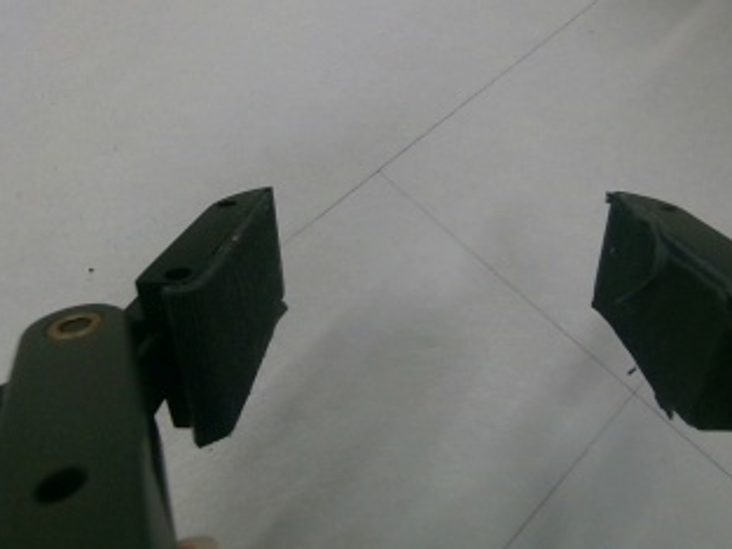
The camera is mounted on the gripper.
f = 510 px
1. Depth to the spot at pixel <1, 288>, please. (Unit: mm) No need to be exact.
145
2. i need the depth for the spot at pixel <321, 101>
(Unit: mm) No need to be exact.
168
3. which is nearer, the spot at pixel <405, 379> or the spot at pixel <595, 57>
spot at pixel <405, 379>
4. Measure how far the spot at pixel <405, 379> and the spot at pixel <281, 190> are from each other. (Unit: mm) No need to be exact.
68
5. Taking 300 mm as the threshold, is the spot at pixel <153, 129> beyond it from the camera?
No.
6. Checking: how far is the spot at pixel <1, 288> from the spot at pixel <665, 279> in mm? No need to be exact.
163
